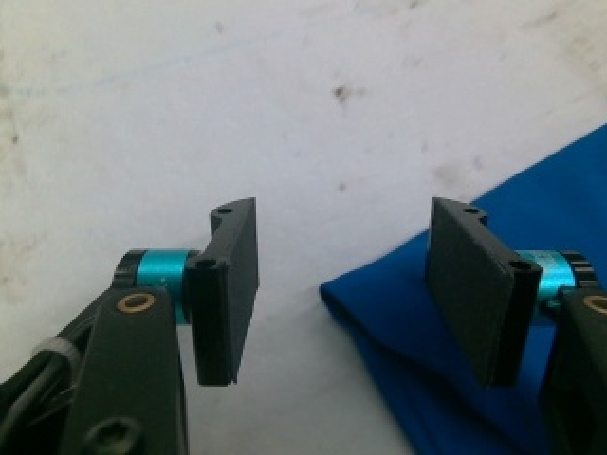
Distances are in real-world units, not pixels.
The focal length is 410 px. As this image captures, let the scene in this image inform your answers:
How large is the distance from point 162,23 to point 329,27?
7.0cm

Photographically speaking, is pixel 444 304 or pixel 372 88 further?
pixel 372 88

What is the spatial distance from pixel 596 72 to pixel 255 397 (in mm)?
211

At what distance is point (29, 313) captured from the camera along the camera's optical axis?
107 millimetres

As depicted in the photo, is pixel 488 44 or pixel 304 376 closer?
pixel 304 376

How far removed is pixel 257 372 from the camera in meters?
0.109

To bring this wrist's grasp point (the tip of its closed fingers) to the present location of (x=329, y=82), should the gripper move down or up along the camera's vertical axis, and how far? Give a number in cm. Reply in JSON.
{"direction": "up", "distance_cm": 6.0}

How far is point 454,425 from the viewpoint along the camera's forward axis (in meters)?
0.108

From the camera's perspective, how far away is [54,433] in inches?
2.39

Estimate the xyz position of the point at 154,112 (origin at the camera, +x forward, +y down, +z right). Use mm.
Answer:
(144, -40, -52)

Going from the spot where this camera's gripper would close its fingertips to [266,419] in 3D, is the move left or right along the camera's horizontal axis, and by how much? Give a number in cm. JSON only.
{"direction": "left", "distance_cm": 2.0}

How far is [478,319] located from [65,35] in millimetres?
171

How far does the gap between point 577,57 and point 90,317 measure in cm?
23.2

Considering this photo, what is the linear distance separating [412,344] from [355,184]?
0.183 feet

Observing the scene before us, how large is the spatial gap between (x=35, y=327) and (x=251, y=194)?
0.229ft

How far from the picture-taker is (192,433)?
0.100 m

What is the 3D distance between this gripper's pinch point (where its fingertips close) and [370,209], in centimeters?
3.0

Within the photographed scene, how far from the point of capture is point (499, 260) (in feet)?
0.248

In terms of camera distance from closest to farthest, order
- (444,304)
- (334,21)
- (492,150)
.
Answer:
1. (444,304)
2. (492,150)
3. (334,21)

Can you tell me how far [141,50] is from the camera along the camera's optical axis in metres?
0.157

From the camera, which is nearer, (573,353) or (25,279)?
(573,353)

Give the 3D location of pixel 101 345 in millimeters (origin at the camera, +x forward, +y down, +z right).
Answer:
(60, 17, -29)

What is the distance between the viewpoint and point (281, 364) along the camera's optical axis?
0.110 m

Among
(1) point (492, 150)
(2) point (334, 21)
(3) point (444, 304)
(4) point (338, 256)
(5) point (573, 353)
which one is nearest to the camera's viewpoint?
(5) point (573, 353)

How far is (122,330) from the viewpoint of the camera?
63mm

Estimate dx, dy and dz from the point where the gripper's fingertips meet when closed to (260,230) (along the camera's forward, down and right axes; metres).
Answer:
(0.017, -0.001, -0.024)

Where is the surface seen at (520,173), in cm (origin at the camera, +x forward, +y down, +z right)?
(15.0, -2.0, 8.0)
